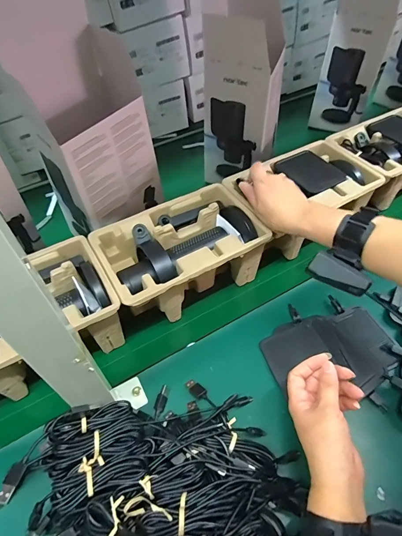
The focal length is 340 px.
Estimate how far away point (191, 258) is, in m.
0.466
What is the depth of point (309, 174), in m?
0.558
